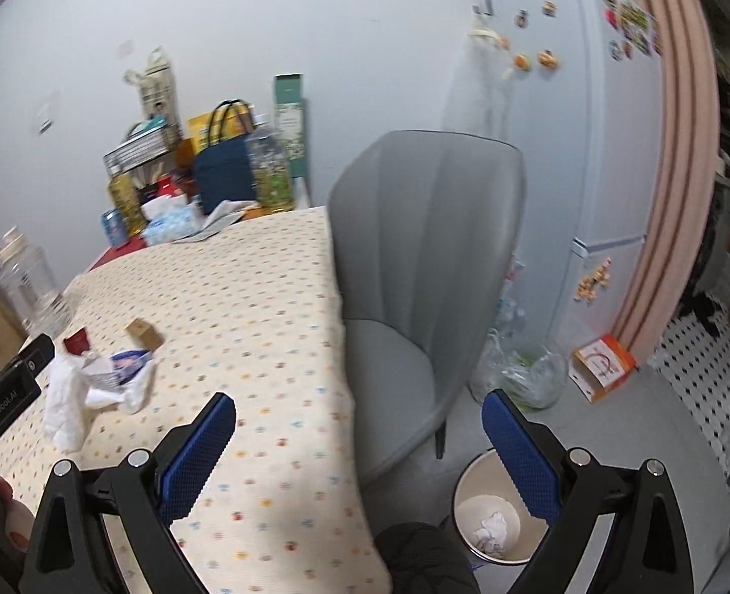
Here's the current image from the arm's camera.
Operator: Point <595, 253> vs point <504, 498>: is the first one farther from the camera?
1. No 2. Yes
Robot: 2
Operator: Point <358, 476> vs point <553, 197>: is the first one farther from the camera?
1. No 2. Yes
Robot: 1
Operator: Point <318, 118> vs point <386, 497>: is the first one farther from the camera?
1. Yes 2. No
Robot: 1
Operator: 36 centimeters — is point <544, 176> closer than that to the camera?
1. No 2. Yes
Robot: 1
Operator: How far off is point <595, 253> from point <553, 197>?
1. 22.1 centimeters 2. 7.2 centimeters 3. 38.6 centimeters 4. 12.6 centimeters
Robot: 1
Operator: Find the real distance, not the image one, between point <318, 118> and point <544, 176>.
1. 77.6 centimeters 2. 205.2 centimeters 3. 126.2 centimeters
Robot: 1
